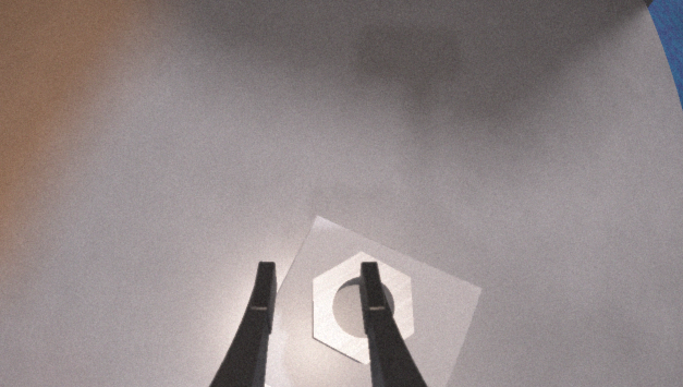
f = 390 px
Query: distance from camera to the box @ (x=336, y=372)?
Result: Approximately 15.1 cm
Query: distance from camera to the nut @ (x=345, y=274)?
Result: Approximately 14.8 cm
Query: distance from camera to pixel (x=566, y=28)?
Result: Approximately 33.9 cm
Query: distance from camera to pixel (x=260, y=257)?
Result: Approximately 21.8 cm
